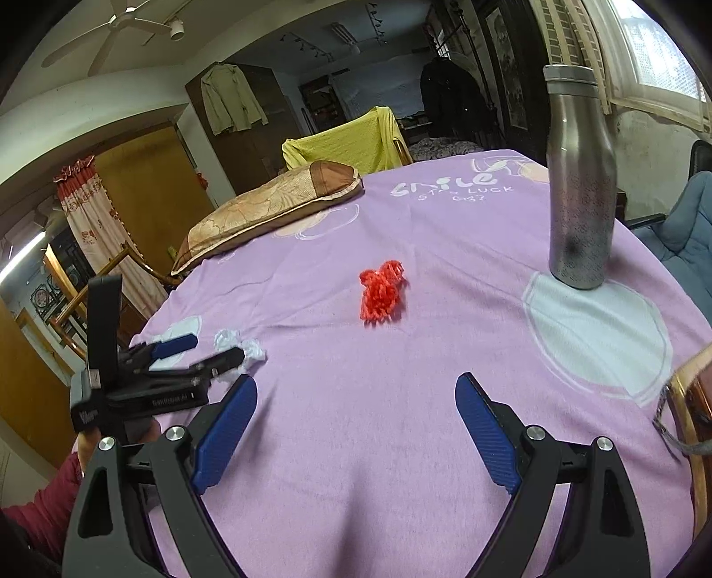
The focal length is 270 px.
Depth of the spot at (453,417) minus depth of the spot at (536,434)? I need it in centimeters.
=> 11
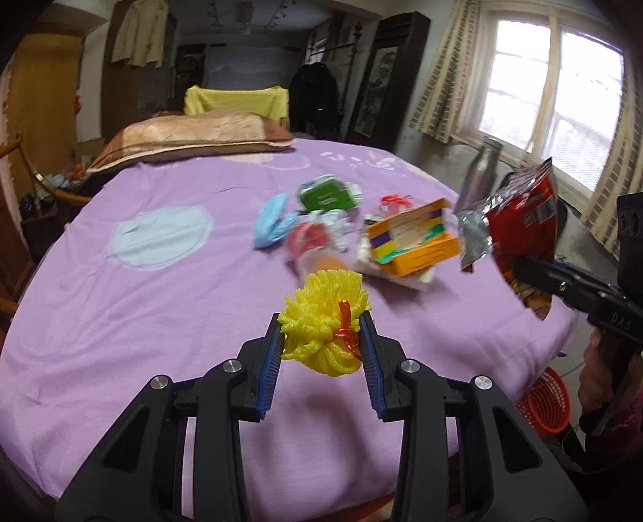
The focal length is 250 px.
Depth of the spot at (451,370) minus depth of the spot at (343,329)? I need it in centimeters.
=> 7
